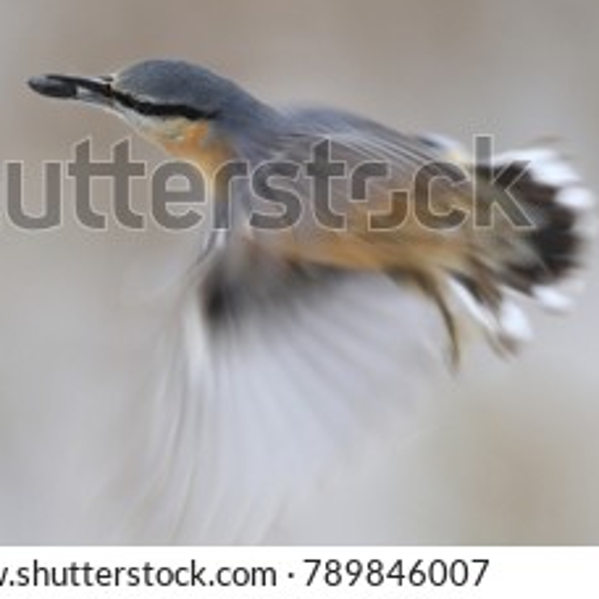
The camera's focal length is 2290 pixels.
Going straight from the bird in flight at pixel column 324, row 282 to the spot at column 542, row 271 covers 0.08 m.
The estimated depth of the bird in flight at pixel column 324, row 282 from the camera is 0.54 m.
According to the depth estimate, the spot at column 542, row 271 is 0.59 m from the camera.
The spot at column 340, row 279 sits 0.54 m from the camera.
